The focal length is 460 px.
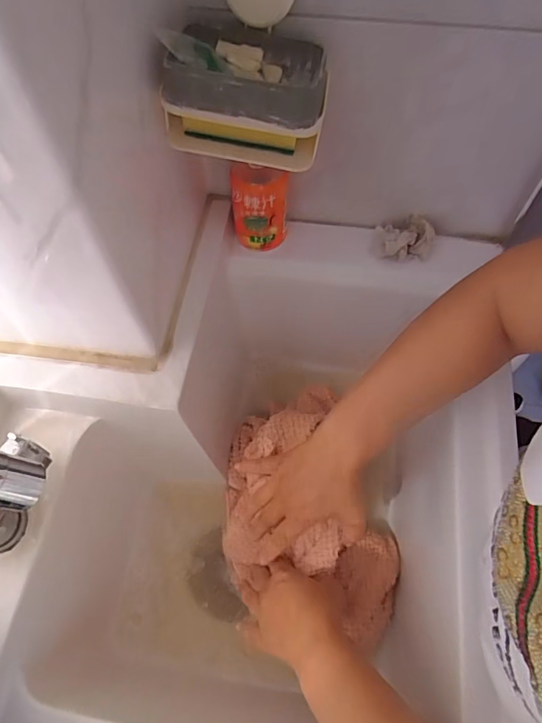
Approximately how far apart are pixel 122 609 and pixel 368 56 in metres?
0.616

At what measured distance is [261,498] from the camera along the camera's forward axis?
0.485 meters

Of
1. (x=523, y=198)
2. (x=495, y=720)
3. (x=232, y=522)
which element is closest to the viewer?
(x=495, y=720)

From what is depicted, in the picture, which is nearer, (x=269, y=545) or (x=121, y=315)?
(x=121, y=315)

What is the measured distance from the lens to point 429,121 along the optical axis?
443mm

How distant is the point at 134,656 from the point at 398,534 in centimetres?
33.1

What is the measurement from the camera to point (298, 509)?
44.1cm

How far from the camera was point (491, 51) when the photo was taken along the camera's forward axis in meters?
0.376

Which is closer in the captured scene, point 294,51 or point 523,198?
point 294,51

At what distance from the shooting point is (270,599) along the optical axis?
43.6 centimetres

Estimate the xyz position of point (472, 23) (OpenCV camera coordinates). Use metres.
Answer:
(0.155, -0.260, 0.357)

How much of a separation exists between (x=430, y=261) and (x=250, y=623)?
43.8cm

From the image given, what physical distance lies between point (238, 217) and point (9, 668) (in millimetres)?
467

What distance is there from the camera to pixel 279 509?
1.520 feet

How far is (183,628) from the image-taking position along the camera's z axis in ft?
1.754

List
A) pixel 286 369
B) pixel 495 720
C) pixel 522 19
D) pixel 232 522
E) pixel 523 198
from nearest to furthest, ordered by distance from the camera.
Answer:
1. pixel 522 19
2. pixel 495 720
3. pixel 523 198
4. pixel 232 522
5. pixel 286 369

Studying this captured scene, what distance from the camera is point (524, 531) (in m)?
0.278

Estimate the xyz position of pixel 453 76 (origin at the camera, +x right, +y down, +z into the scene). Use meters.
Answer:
(0.157, -0.246, 0.401)

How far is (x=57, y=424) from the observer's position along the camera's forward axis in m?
0.468

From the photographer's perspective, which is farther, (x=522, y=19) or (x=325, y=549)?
(x=325, y=549)

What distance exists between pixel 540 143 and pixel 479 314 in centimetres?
20.1

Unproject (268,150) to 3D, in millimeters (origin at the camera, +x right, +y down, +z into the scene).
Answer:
(-2, -182, 400)

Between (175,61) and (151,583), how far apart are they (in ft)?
1.736
